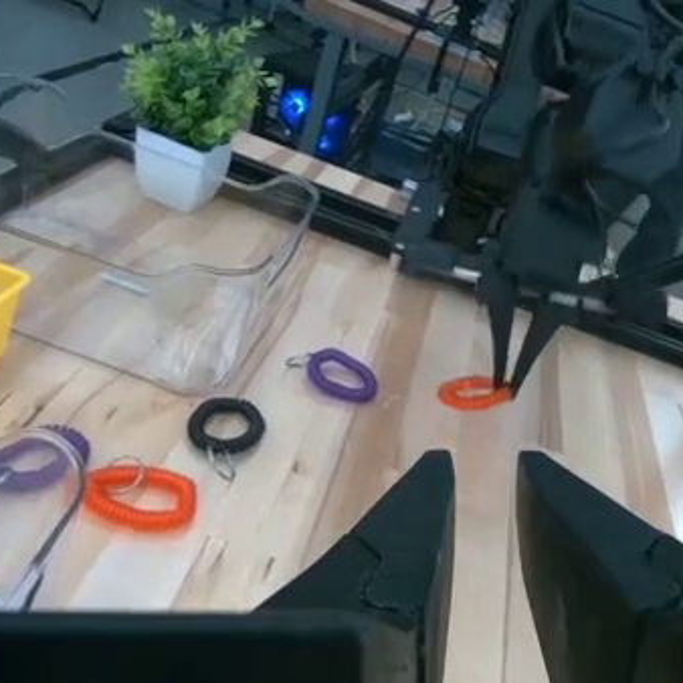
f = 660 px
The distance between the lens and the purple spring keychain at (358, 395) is 50.3 centimeters.
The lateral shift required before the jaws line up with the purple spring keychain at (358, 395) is 6.5 centimeters to the left.
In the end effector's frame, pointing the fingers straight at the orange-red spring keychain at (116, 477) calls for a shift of 19.2 centimeters to the left and 13.2 centimeters down.
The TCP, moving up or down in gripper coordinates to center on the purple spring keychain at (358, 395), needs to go 13.4 centimeters down.
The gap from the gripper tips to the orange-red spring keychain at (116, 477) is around 33.2 centimeters.
